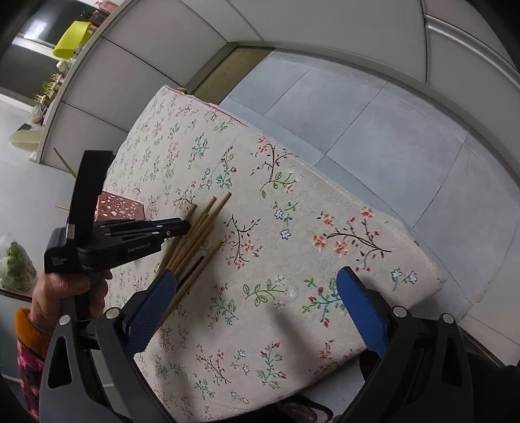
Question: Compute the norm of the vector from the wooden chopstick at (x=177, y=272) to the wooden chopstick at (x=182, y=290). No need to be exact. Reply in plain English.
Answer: About 25 millimeters apart.

